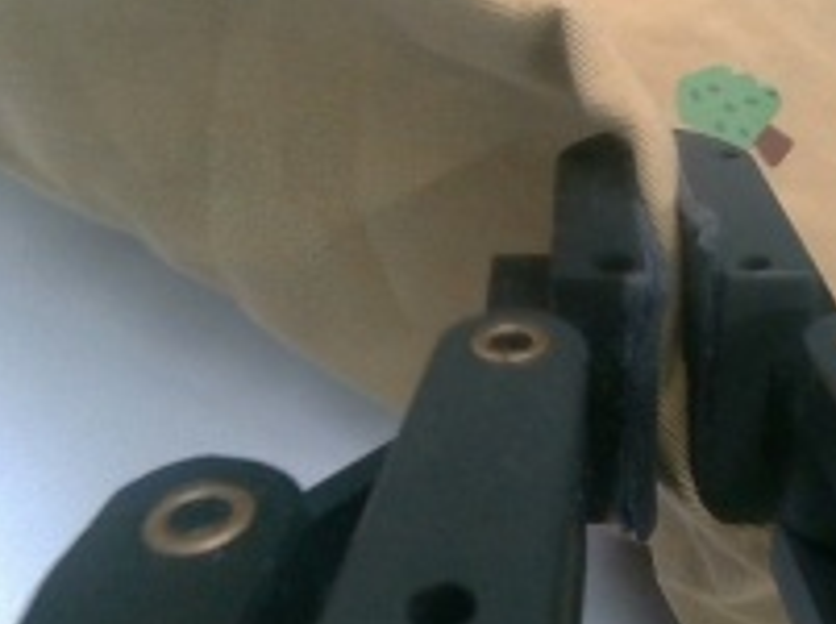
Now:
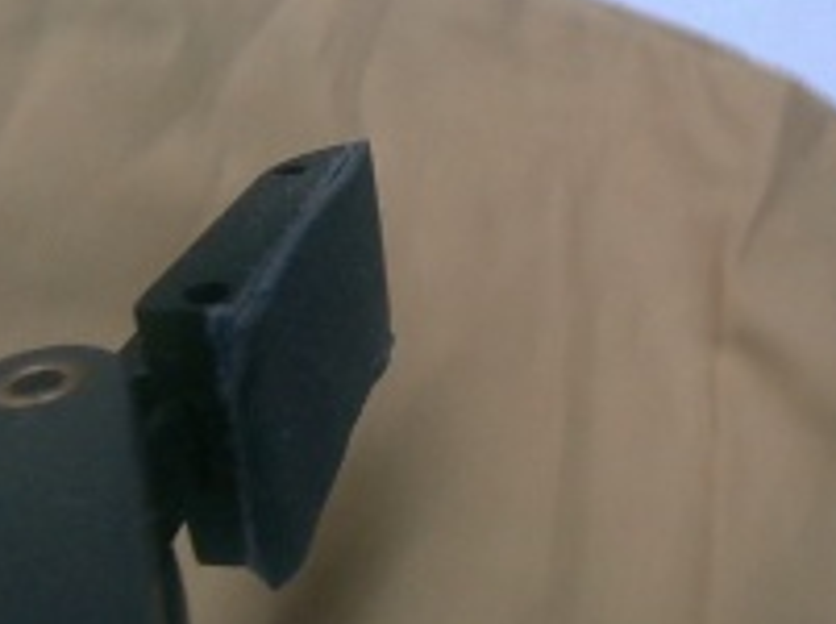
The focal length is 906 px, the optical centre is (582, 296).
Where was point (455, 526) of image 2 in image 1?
hidden
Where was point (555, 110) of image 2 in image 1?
out of view
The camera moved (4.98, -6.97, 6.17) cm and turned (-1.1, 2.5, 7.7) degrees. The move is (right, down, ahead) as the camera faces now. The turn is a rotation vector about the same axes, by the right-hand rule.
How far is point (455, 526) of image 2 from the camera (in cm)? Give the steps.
Match in image 1: hidden, so can't triangulate
Depth ≈ 15.0 cm
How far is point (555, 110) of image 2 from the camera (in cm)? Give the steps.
Match in image 1: out of view, so can't triangulate
Depth ≈ 19.6 cm
